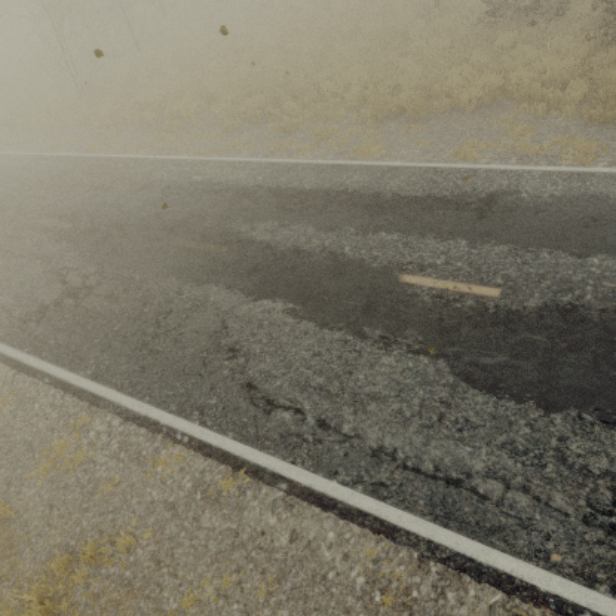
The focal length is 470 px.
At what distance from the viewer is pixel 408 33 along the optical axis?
16.6 meters

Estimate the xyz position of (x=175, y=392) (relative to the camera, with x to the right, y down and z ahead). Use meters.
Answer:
(-2.07, 1.32, 7.14)

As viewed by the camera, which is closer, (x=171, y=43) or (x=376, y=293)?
(x=376, y=293)

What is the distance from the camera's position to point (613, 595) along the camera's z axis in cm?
452

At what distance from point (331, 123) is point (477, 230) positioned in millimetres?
6454

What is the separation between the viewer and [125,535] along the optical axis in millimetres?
5656

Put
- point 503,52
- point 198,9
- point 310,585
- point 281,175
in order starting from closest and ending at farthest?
1. point 310,585
2. point 281,175
3. point 503,52
4. point 198,9

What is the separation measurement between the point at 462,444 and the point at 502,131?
7.74m

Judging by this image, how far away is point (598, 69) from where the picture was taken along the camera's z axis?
39.5ft

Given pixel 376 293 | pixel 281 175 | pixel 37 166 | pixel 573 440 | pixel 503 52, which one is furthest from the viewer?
pixel 37 166

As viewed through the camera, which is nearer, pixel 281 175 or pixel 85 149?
pixel 281 175

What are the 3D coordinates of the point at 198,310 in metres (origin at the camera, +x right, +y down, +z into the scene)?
(-1.98, 0.06, 8.32)

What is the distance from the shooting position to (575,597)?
4556 mm

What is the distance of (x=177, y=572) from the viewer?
5.37m

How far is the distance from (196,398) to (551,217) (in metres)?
6.42

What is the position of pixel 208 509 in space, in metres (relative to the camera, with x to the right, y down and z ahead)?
(-1.29, 2.60, 5.86)

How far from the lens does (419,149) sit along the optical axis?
445 inches

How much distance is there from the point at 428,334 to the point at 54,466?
591 cm

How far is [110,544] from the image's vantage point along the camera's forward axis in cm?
573

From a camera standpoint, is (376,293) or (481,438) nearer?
(481,438)

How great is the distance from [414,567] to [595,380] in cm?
309

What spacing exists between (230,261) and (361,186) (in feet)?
10.7

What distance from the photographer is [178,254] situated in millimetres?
9688
